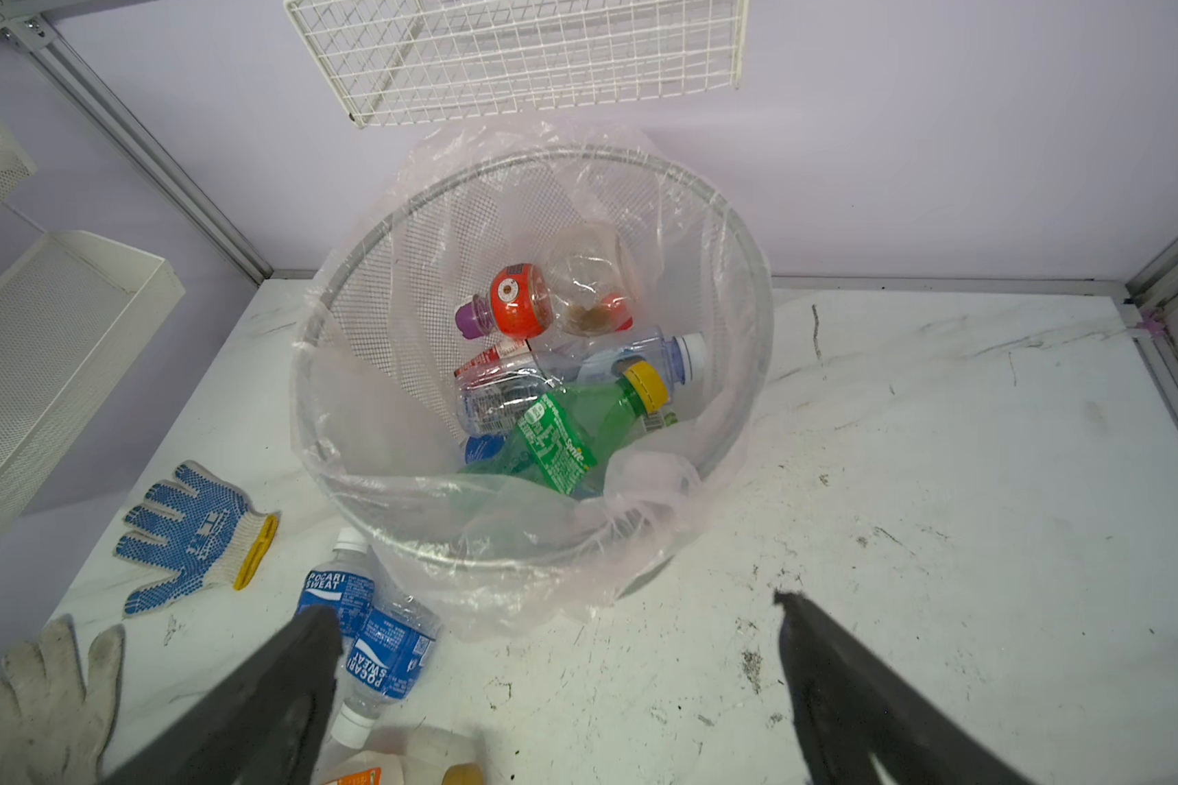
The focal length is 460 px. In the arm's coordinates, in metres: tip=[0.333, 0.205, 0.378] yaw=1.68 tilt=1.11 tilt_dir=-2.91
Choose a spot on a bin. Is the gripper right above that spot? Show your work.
Bin: at (393, 275)
Where the gripper would land: (647, 693)
Gap right in the picture ≈ -0.133 m
Gap up in the picture ≈ 0.221 m
Picture right, in the arm's axes = (cos(yaw), sin(yaw)) = (cos(1.68), sin(1.68)) = (-0.109, 0.994)
Picture up, in the arm's axes = (-sin(yaw), cos(yaw)) = (-0.994, -0.109)
Move = gap right × picture right + gap up × picture up = -0.133 × (-0.109, 0.994) + 0.221 × (-0.994, -0.109) = (-0.205, -0.156) m
New position = tip + move = (0.333, 0.205) + (-0.205, -0.156) = (0.128, 0.049) m
Length of the move = √((-0.205)² + (-0.156)²) = 0.258 m
Lined up (within 0.02 m)? 0.258 ≥ 0.02, so no
